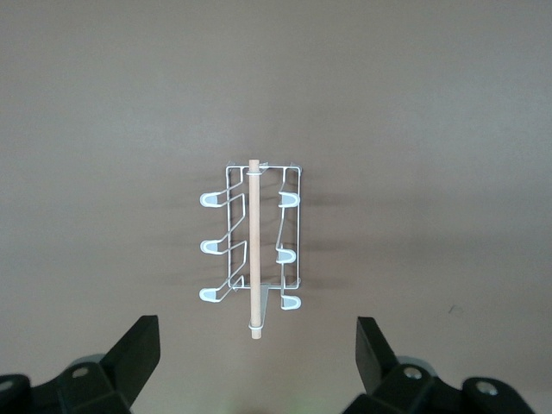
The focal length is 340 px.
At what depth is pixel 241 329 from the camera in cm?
66.0

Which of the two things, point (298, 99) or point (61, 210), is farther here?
point (61, 210)

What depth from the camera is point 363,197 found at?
0.610m

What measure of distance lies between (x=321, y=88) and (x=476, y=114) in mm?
276

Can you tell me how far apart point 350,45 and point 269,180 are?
271mm

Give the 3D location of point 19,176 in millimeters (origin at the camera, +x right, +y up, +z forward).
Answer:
(-490, 65, 625)

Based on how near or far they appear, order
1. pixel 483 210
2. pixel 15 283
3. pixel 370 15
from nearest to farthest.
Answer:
pixel 370 15 < pixel 483 210 < pixel 15 283

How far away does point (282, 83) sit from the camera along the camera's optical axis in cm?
58.4

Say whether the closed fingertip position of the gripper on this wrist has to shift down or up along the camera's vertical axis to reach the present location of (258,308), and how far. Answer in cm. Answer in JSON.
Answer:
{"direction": "down", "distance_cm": 7.3}

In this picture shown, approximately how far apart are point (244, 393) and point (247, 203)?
15.56 inches

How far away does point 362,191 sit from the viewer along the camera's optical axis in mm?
609

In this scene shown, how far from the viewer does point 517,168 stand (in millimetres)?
593

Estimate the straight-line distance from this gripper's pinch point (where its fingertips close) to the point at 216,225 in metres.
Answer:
0.478

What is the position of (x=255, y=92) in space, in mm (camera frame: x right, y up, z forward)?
(-40, 208, 588)

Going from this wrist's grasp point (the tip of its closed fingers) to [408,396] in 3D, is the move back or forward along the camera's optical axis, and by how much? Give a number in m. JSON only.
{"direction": "back", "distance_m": 0.069}

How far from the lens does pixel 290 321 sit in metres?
0.654

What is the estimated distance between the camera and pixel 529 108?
1.889 feet

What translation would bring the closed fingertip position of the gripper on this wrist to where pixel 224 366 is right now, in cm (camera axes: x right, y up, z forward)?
(-9.9, -25.3, 50.9)

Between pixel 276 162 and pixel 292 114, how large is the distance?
90mm

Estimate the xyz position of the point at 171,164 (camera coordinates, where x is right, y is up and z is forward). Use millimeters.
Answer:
(-197, 85, 613)

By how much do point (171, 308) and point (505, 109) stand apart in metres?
0.717

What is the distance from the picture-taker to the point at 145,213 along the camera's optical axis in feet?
2.064

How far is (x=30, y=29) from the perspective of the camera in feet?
1.914

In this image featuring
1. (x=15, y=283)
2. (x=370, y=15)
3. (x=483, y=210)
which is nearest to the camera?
(x=370, y=15)

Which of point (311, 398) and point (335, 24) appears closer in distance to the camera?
point (335, 24)

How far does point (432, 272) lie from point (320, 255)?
215mm
